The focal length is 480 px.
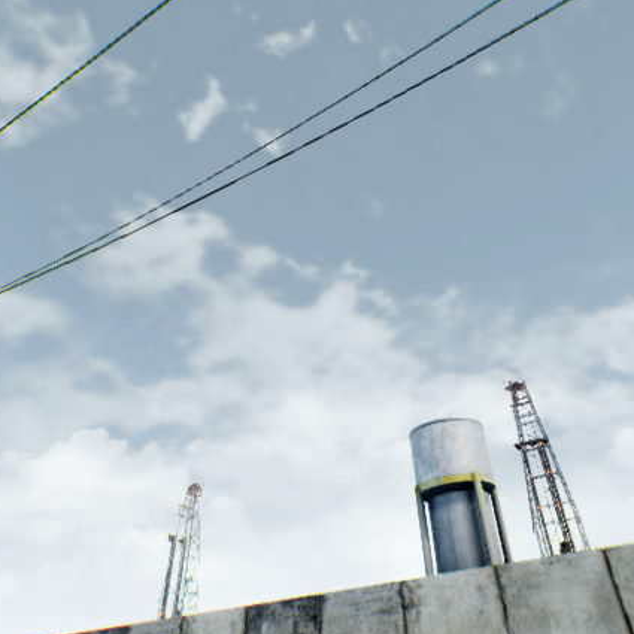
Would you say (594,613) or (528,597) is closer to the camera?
(594,613)

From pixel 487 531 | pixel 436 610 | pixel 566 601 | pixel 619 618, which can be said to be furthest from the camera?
pixel 487 531

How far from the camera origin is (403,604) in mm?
5918

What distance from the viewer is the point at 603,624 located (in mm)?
4663

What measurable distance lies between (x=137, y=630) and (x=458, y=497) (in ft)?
61.2

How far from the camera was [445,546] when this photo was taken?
2279 centimetres

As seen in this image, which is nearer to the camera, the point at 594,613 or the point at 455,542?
the point at 594,613

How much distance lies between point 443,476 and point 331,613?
18977 mm

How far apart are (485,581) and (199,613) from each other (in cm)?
444

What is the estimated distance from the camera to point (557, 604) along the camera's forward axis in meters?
4.97

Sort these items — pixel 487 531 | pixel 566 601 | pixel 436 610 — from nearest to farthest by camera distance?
pixel 566 601, pixel 436 610, pixel 487 531

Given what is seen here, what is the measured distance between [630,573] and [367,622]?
3115 millimetres

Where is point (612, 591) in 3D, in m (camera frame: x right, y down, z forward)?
(3.07, 2.87, 4.72)

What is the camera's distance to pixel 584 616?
478cm

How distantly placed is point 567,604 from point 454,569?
64.4ft

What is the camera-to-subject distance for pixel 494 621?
526 centimetres

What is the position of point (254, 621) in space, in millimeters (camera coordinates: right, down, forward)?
(-762, 4269, 7030)

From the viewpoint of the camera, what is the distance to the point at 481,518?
73.3 feet

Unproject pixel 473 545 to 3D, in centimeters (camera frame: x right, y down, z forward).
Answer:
(755, 1088, 2218)

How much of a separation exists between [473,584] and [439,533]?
19.8 meters

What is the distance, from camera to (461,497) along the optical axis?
76.7 feet

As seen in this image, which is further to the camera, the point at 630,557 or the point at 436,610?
the point at 436,610

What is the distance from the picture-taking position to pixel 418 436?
25.8 meters
